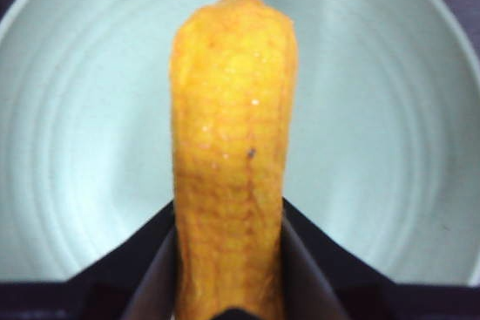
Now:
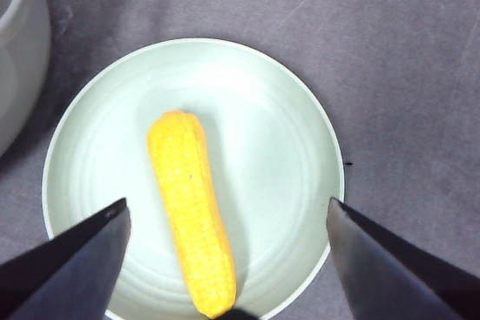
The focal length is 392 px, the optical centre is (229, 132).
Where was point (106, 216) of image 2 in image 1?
on the gripper
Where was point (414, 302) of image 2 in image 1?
on the gripper
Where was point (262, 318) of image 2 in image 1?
out of view
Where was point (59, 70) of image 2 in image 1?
out of view
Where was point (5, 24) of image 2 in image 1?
out of view
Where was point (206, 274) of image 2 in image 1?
out of view
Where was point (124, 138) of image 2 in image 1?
[111, 84]
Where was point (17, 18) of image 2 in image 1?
out of view
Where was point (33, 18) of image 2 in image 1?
out of view
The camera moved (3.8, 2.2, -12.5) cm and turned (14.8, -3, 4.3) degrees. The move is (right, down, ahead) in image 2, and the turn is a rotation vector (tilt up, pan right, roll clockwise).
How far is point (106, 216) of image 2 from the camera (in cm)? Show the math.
Same point in image 1: it moves with the camera, so can't triangulate
Depth by eye ≈ 11.2 cm
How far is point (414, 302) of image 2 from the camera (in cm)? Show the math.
Same point in image 1: it moves with the camera, so can't triangulate
Depth by eye ≈ 8.3 cm
